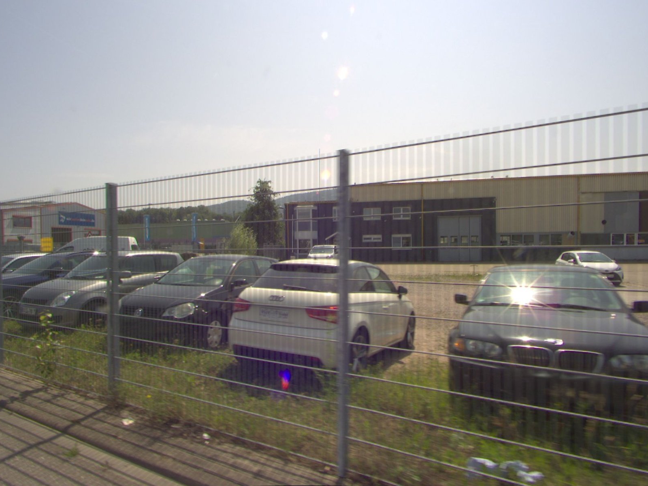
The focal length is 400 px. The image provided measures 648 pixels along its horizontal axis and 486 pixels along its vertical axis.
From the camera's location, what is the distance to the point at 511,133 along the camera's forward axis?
7.08ft

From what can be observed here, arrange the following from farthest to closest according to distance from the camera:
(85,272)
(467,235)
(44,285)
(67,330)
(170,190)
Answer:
(467,235) → (67,330) → (44,285) → (85,272) → (170,190)

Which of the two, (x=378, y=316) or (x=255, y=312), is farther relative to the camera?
(x=378, y=316)

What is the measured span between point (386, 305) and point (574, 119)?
3703 millimetres

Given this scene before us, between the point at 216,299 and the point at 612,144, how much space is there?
8.78 ft

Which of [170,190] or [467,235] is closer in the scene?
[170,190]

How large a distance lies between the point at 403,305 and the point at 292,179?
160 inches

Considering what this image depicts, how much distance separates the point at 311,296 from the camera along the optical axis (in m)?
4.44

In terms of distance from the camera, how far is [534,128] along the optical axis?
83.2 inches

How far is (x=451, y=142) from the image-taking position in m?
2.31

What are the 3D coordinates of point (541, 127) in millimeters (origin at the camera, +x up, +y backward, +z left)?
(561, -2092, -1098)

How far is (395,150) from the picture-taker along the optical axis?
2458 millimetres

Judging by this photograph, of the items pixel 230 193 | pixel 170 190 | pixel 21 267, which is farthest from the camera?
pixel 21 267

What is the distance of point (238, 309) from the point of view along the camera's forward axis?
16.1 ft

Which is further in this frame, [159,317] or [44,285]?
[159,317]

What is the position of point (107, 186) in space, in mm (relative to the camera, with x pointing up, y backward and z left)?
(519, -3737, 2088)

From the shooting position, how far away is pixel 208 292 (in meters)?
3.22

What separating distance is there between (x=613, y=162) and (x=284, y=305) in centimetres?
324

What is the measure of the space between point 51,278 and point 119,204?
4.77 feet

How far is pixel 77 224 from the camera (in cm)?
6459

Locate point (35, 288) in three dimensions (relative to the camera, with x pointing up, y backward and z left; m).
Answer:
(-0.52, -4.53, 3.43)

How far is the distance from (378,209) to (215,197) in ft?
137

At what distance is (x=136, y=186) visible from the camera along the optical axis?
363cm
